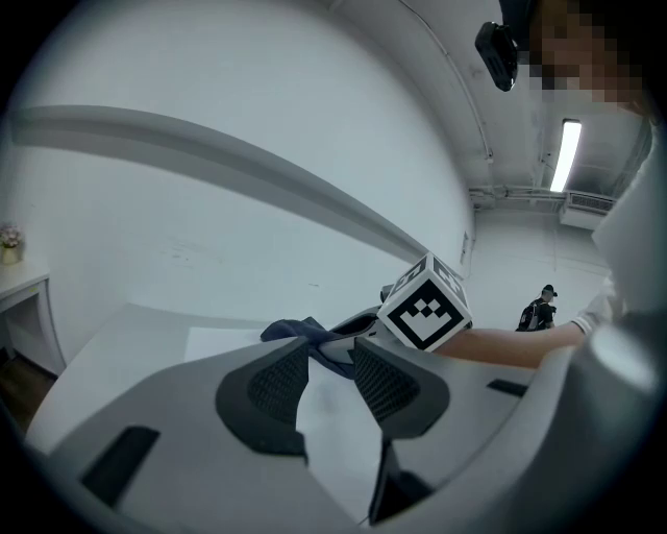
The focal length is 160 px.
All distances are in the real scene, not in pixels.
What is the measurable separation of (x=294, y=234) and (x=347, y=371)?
0.666m

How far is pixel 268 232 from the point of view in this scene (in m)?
0.680

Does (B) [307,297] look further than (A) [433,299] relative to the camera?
Yes

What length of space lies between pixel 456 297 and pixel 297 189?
0.778 meters

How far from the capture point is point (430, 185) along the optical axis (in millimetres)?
1225

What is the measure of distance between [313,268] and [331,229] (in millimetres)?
241

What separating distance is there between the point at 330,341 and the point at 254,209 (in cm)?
64.6

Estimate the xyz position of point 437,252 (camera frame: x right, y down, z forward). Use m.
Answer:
(1.106, -0.127, 1.482)

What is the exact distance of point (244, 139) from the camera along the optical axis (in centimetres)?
42.3

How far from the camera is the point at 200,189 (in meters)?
0.484

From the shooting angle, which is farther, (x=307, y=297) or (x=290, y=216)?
(x=307, y=297)

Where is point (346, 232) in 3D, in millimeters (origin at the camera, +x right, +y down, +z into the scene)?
(84, -199, 935)

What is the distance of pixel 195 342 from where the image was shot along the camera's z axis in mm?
147

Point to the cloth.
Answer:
[293, 333]

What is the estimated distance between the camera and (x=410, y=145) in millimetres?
973

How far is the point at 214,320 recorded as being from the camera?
1.928 feet

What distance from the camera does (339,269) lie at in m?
0.948

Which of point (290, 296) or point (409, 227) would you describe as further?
point (409, 227)
